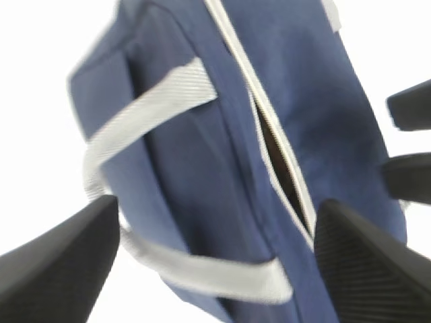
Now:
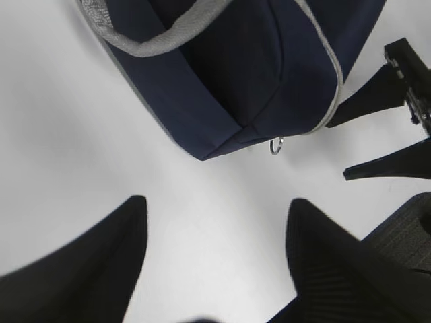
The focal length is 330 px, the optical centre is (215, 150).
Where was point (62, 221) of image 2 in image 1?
out of view
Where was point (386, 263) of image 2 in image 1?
on the gripper
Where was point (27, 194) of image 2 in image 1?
out of view
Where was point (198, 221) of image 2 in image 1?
out of view
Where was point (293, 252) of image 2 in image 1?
on the gripper
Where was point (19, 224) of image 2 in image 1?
out of view
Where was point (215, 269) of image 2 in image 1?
out of view
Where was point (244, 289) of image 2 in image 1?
out of view
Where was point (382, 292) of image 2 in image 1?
on the gripper
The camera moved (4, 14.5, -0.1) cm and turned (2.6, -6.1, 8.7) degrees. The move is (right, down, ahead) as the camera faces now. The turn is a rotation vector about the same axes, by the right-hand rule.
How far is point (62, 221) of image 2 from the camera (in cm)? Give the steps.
Same point in image 1: out of view, so can't triangulate
Depth ≈ 24.8 cm
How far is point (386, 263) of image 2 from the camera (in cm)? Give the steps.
Same point in image 1: it moves with the camera, so can't triangulate
Depth ≈ 7.8 cm
